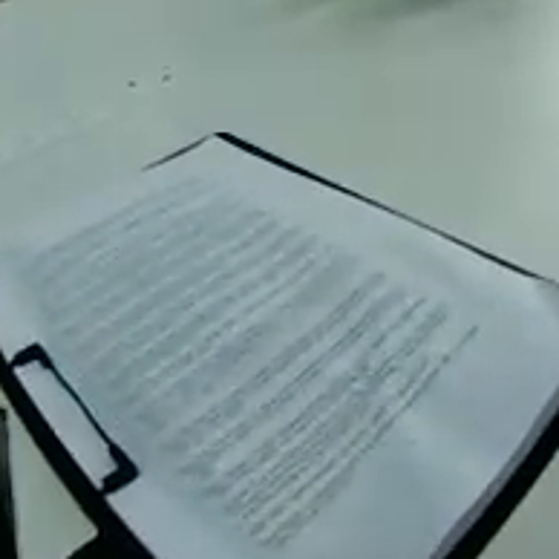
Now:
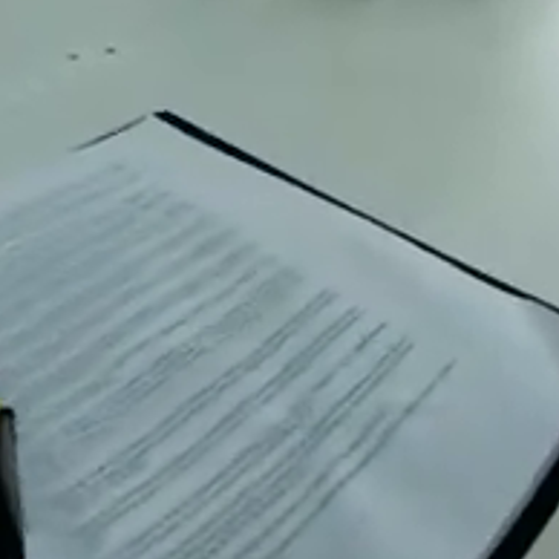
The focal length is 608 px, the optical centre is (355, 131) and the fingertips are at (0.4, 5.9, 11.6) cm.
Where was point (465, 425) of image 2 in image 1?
[489, 369]
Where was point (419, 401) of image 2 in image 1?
[453, 353]
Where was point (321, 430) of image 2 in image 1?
[379, 376]
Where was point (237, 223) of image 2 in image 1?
[300, 223]
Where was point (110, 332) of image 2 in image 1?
[203, 313]
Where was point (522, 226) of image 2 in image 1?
[536, 220]
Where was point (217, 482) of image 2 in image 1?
[299, 420]
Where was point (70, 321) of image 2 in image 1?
[166, 306]
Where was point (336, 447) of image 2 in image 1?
[391, 388]
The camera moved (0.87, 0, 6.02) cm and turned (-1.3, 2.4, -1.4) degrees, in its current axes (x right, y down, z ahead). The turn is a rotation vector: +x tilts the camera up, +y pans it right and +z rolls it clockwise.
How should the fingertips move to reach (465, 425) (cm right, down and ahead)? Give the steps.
Same point in image 1: (489, 369)
Lens distortion: too large to triangulate
Depth ≈ 17.9 cm
Right of the camera ≈ 3.6 cm
Down from the camera ≈ 9.6 cm
Offset = (right, down, depth) − fingertips = (3.6, 9.6, 17.9) − (0.4, 5.9, 11.6) = (3.2, 3.7, 6.3) cm
Would closing now pinch that exact spot? no
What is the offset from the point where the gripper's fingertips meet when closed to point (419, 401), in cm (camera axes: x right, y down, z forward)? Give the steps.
Same point in image 1: (453, 353)
Lens distortion: large, but it has little effect on this depth
Without the rotation = (453, 353) rotated by (1.3, -2.4, 1.4) degrees = (421, 338)
Shift in y = 338 − 401 = -63 px
Pixels from centre = 338 − 131 = 207 px
Depth = (focal length × move down − pixels from centre × move ahead) / shift = (608 × 0 − 207 × 6.02) / (-63) = (0 − 1246.14) / (-63) = -1246.14 / (-63) = 19.8 cm
Right of the camera ≈ 2.3 cm
Down from the camera ≈ 9.5 cm
Offset = (right, down, depth) − fingertips = (2.3, 9.5, 19.8) − (0.4, 5.9, 11.6) = (1.9, 3.6, 8.2) cm
Would closing now pinch that exact spot? no
